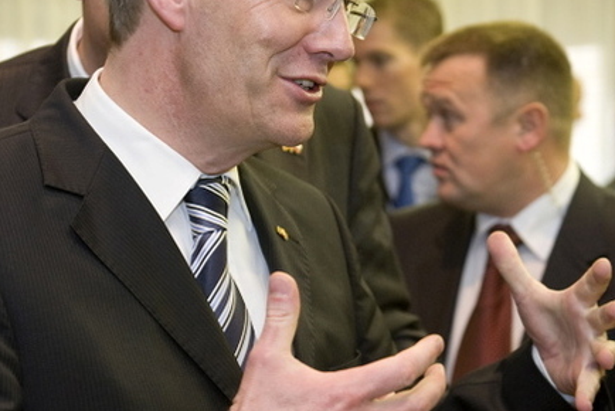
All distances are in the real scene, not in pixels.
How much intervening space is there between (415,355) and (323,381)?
0.11m

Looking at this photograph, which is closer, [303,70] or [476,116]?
[303,70]

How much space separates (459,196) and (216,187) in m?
1.71

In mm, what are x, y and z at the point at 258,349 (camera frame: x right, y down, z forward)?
(-55, 162, 1529)

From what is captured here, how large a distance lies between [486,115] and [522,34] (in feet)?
1.16

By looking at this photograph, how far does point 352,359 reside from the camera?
2.05 m

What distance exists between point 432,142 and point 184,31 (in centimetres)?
187

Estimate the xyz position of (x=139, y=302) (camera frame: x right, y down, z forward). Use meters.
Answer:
(-0.21, 0.12, 1.74)

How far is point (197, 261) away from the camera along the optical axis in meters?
1.86

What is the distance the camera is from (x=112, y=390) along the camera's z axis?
168 cm

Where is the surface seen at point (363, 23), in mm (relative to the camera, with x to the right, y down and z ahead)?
(86, -278, 2071)

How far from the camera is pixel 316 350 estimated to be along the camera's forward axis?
1954mm

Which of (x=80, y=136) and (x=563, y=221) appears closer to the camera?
(x=80, y=136)

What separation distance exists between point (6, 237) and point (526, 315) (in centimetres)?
76

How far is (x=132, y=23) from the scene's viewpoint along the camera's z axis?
193cm

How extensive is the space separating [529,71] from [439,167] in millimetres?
397

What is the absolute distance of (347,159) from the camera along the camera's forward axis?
2.83 m

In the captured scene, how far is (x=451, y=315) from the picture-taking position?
3449mm

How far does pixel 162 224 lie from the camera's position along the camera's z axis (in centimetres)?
179

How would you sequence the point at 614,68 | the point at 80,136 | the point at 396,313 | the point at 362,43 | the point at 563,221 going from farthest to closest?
the point at 614,68 > the point at 362,43 > the point at 563,221 > the point at 396,313 > the point at 80,136

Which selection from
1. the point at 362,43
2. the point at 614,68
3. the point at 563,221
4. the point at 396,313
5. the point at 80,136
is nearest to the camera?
the point at 80,136

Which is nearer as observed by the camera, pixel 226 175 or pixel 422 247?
pixel 226 175

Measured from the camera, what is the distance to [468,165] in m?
3.51
